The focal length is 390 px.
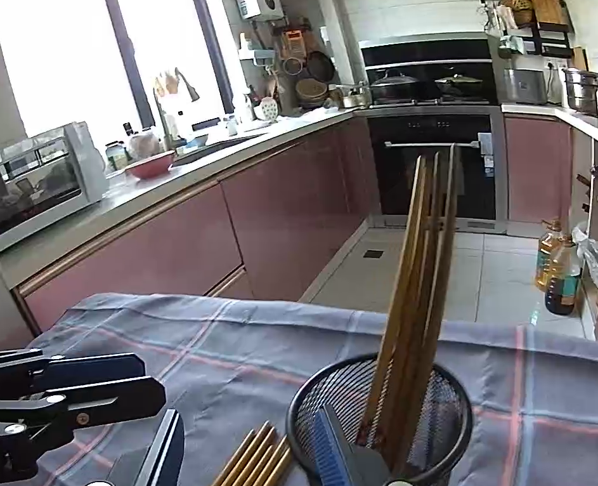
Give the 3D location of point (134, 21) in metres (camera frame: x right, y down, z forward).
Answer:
(-0.803, -1.238, 1.712)

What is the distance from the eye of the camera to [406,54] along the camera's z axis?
2.388 metres

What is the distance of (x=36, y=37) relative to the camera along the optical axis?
3.989 feet

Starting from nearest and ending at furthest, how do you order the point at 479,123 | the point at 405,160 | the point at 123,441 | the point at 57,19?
the point at 123,441 < the point at 57,19 < the point at 479,123 < the point at 405,160

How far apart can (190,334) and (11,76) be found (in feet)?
4.721

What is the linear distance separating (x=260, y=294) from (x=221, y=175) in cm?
47.2

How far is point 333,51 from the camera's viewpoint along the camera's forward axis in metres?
2.680

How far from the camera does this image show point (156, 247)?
97.8cm

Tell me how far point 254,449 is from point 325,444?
0.637 feet

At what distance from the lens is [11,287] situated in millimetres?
617

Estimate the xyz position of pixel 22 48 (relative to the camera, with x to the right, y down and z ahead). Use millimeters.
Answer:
(-1058, -881, 1159)

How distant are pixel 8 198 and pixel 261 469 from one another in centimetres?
91.7

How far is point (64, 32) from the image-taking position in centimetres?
134.2

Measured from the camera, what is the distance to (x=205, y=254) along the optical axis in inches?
45.55

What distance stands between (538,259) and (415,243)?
1764mm

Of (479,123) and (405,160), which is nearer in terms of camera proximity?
(479,123)

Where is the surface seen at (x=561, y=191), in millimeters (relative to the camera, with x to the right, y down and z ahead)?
(1531, -383, 1894)

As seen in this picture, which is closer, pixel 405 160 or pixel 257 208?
pixel 257 208

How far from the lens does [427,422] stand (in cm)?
17.7

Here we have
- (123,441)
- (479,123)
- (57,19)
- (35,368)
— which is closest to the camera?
(35,368)

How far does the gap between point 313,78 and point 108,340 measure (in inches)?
105.02

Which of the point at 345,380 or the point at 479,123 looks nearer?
the point at 345,380

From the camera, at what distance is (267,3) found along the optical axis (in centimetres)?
228.2
